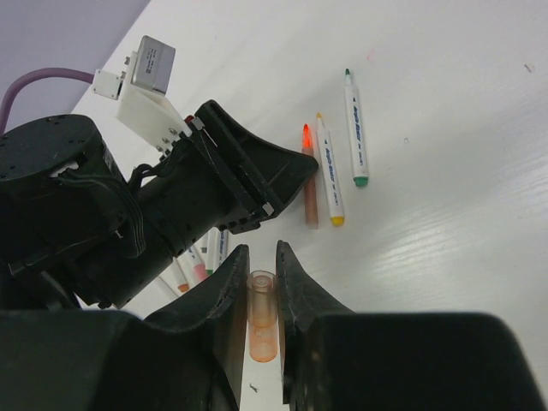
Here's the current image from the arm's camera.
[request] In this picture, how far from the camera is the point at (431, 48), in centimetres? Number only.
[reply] 27.1
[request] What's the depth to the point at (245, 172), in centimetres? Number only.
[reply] 24.3
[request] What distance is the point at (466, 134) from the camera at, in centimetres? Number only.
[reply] 25.0
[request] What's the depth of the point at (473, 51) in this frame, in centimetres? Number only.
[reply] 25.2
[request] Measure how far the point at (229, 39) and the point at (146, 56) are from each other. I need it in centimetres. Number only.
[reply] 23.6
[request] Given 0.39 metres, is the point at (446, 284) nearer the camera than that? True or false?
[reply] True.
